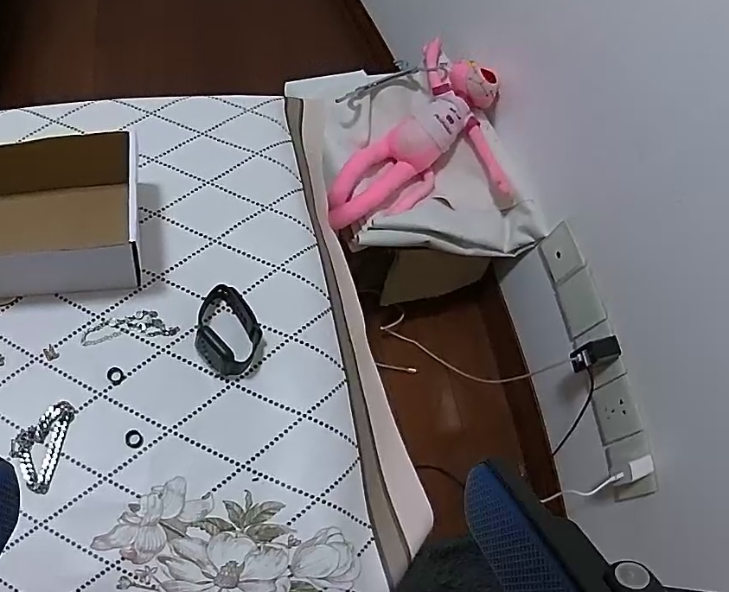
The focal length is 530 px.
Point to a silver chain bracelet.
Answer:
[43,444]

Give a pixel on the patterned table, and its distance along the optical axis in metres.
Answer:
(248, 455), 0.391 metres

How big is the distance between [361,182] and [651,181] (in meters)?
0.47

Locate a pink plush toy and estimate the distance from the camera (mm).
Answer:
(421,136), 902 mm

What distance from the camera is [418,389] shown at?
3.125 feet

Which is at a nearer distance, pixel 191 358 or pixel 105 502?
pixel 105 502

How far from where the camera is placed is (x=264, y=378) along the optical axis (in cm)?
42.2

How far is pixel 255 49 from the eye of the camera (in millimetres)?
1257

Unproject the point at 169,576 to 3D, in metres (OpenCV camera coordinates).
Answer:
(-0.132, 0.205, 0.330)

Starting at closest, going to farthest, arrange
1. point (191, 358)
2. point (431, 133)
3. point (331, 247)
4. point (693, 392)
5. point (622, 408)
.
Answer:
point (191, 358), point (331, 247), point (693, 392), point (622, 408), point (431, 133)

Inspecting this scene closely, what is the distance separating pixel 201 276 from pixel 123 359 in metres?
0.10

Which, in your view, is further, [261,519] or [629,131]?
[629,131]

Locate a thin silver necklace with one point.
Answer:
[131,327]

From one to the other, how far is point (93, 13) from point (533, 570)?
5.132 ft

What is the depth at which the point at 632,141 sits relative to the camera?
65.9 centimetres

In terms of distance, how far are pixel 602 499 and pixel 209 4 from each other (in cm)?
150.3

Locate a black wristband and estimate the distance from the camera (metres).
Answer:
(227, 330), 0.432 metres

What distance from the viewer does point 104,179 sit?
44.7 cm

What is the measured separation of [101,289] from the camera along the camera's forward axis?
408mm

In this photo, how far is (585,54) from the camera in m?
0.70

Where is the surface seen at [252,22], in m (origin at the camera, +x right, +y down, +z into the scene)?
(-0.273, -0.760, 1.314)

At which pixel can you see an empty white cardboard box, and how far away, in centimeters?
(40, 227), 41.5 centimeters

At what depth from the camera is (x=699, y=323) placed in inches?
23.50
